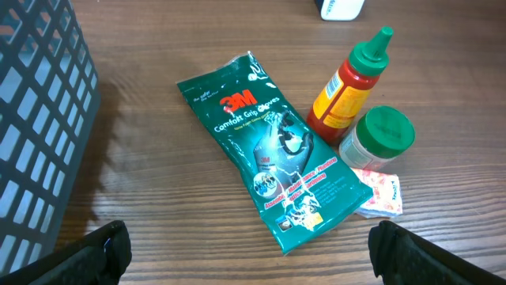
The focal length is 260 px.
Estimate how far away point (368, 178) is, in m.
0.34
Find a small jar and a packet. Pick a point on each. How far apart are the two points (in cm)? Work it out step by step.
Small jar: at (380, 138), depth ≈ 30.6 cm
Packet: at (306, 189), depth ≈ 32.1 cm
Gap in the image plane ≈ 10.8 cm
Depth gap = 32.1 − 30.6 = 1.5 cm
Distance = √(gap in the image plane² + depth gap²) = √(10.8² + 1.5²) = 10.9 cm
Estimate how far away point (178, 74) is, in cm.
42.5
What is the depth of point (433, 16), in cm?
60.5
